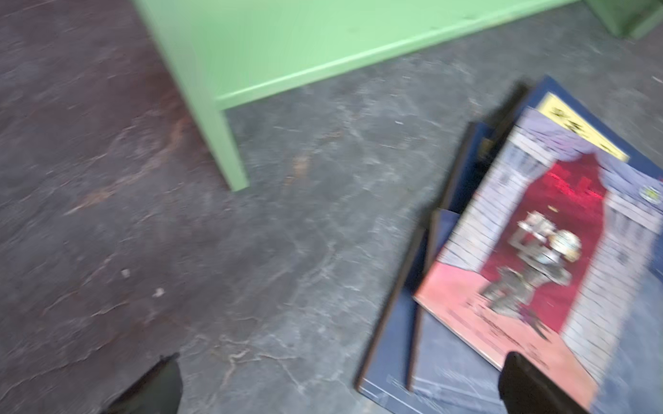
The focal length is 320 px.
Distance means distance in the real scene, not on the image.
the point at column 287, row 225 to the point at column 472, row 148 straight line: 18.7 centimeters.
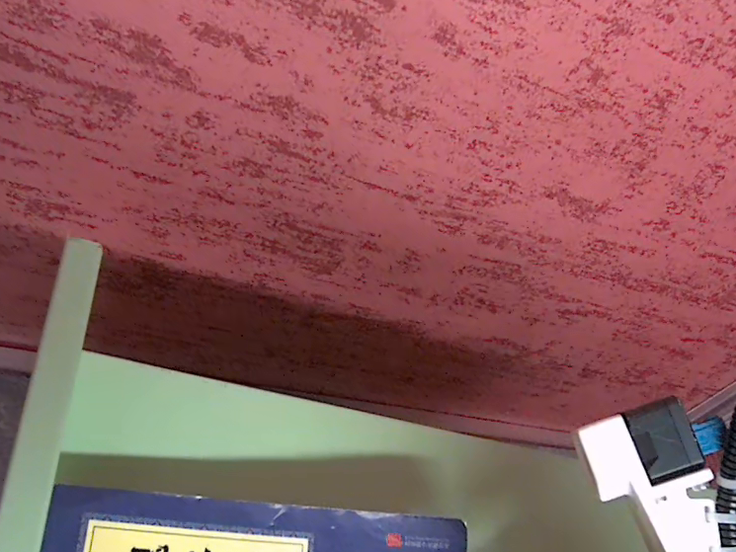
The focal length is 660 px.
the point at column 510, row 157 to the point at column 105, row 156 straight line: 29.3 centimeters.
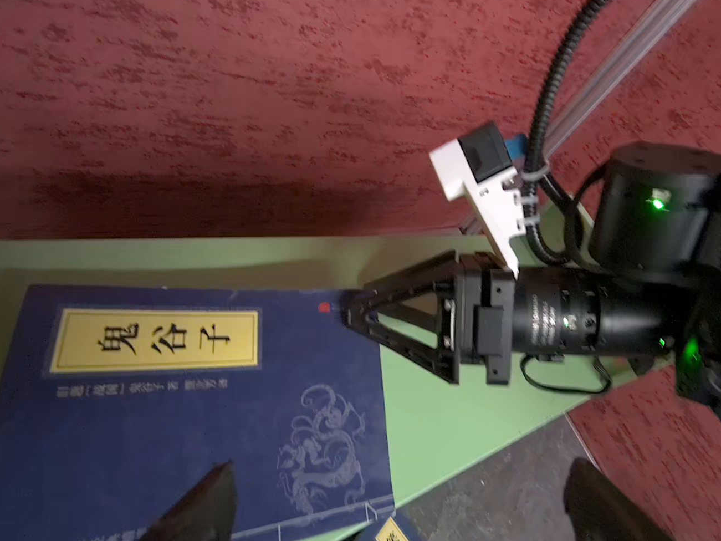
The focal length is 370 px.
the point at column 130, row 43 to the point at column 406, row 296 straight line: 31.8 centimeters.
